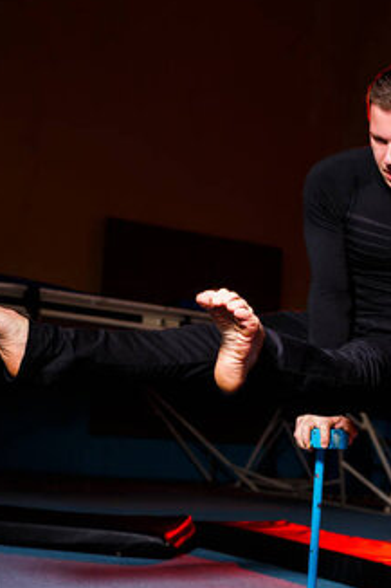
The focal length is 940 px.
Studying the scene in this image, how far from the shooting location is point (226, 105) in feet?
21.5

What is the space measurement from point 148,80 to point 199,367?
4.66 metres

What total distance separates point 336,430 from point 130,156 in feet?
14.5

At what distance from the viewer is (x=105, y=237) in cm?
599

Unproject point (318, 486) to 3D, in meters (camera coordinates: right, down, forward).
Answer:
(0.26, 0.40, 1.97)

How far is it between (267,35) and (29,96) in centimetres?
192

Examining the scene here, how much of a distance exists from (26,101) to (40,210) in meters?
0.68

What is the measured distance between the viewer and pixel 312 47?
6941 mm

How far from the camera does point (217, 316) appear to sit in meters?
1.65

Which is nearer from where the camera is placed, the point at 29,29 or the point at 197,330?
the point at 197,330

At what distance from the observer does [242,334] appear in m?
1.68

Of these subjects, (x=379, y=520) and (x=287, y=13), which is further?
(x=287, y=13)

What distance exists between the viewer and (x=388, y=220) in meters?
2.17

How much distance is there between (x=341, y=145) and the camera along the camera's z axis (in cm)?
695

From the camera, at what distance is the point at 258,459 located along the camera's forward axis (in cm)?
619

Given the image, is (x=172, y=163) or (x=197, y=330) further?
(x=172, y=163)

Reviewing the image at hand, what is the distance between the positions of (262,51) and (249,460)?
291 cm

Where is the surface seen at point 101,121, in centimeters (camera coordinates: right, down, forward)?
(-60, -111, 606)

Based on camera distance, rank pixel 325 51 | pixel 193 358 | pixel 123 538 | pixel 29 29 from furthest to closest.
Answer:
pixel 325 51 → pixel 29 29 → pixel 123 538 → pixel 193 358

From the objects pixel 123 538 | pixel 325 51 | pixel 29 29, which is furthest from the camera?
pixel 325 51

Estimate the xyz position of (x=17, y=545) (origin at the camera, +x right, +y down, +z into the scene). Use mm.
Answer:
(-526, 741, 2835)

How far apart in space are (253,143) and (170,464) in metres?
2.29

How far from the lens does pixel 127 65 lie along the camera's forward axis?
20.2 feet
